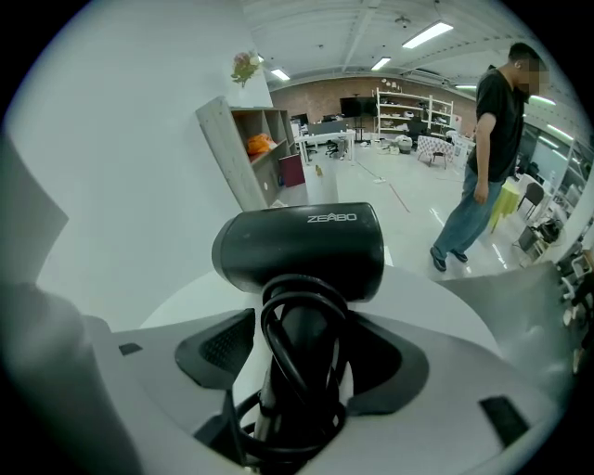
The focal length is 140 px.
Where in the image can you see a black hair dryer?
(302, 246)
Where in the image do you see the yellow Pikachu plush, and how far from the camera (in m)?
This photo doesn't show any yellow Pikachu plush.
